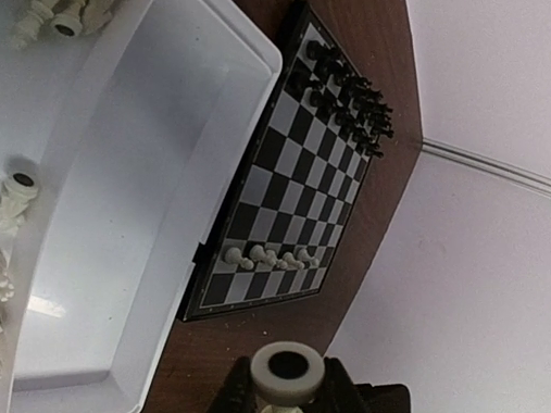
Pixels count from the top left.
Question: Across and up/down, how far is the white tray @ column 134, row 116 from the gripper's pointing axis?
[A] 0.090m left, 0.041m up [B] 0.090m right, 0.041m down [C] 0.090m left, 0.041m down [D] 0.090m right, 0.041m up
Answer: A

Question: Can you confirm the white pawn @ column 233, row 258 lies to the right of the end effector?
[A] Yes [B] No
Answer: B

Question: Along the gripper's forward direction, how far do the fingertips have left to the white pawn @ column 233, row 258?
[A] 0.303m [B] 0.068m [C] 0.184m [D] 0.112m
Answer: C

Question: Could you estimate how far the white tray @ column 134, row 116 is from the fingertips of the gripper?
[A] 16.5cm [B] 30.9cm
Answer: A

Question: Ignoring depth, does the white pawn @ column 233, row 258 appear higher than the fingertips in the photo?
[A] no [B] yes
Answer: B

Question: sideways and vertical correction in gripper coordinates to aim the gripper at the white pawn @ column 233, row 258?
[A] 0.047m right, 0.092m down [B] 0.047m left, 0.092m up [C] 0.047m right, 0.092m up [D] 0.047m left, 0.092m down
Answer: D

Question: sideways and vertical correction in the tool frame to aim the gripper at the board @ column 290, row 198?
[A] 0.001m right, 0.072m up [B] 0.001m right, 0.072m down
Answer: B

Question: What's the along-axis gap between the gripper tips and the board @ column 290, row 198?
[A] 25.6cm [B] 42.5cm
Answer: A

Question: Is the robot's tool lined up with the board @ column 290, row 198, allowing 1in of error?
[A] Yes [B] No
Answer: B

